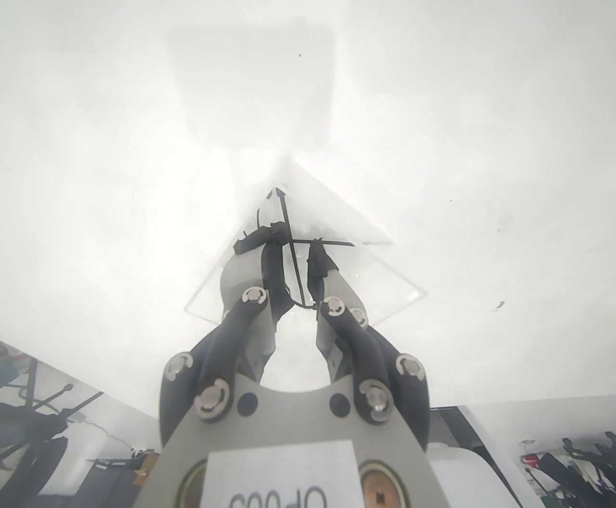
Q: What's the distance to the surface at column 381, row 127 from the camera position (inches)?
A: 4.1 in
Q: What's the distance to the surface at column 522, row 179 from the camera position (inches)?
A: 4.6 in
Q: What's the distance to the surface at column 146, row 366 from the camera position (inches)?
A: 10.2 in
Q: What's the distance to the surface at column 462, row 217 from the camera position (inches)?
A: 5.1 in
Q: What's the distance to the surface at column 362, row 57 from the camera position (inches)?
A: 3.5 in
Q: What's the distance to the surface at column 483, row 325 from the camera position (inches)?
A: 7.3 in
